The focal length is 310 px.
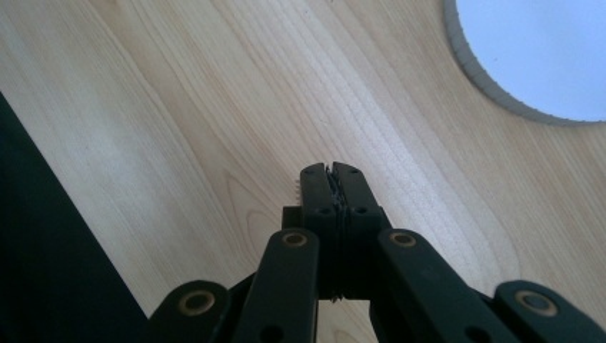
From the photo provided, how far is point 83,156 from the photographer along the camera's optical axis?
0.691 ft

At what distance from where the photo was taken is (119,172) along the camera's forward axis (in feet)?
0.690

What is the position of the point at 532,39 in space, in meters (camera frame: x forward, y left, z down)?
(0.193, -0.144, -0.082)

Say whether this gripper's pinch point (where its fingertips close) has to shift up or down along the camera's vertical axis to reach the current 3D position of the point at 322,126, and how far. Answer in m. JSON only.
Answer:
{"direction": "up", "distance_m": 0.036}

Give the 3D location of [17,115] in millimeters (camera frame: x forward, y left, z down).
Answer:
(211, 195, -38)

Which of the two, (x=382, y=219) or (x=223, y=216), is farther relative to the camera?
(x=223, y=216)

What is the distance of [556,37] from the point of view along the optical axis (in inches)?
7.58

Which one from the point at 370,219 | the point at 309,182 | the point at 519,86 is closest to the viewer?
the point at 370,219

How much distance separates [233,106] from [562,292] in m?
0.253

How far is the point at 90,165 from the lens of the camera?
0.691ft

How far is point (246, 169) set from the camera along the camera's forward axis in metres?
0.209

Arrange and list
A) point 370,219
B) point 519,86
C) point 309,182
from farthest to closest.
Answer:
point 519,86
point 309,182
point 370,219

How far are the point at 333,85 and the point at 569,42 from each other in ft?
0.486

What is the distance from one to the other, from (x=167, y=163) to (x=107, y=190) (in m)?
0.046

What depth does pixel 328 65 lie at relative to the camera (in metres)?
0.208

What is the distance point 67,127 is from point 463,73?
0.888ft

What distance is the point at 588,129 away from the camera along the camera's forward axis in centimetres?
20.6

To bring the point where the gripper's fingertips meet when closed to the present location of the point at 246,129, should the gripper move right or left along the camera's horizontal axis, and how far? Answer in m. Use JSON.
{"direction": "left", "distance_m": 0.046}

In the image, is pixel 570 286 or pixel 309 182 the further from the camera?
pixel 570 286

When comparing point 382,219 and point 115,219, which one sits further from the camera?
point 115,219

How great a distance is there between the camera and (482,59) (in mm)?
193

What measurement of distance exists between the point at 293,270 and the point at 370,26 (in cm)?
19.3

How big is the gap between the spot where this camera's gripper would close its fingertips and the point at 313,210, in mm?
30

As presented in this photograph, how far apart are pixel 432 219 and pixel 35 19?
0.302 metres

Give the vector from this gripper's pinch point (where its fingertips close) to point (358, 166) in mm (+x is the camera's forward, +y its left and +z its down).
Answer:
(96, -28, -10)

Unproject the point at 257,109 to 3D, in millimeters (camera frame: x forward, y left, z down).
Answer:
(209, 30, -41)

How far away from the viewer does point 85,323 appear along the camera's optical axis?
0.693 ft
